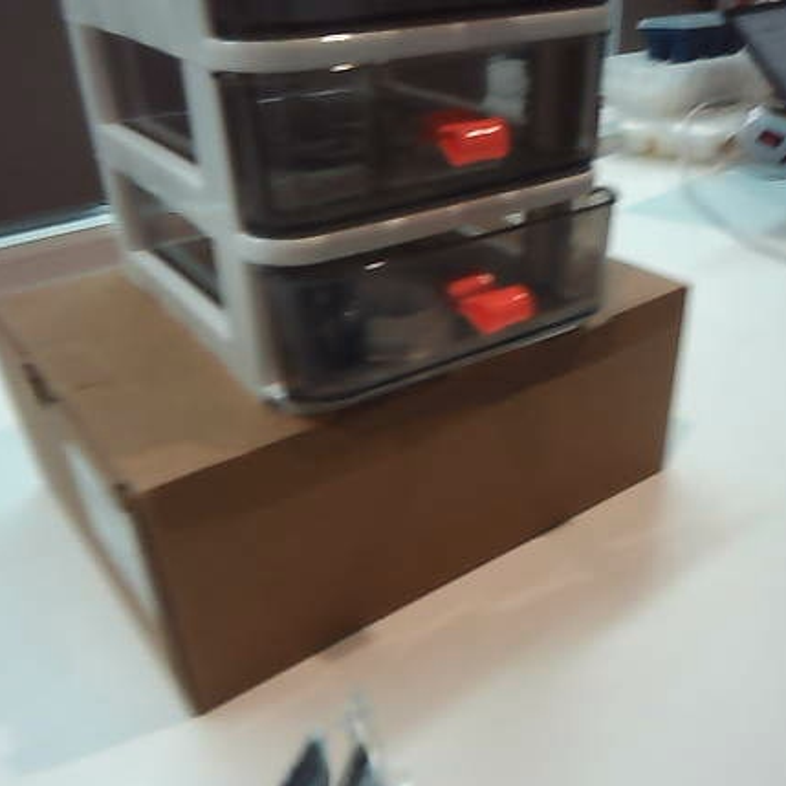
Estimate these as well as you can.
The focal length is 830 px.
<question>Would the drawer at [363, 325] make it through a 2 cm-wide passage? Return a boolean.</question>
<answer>False</answer>
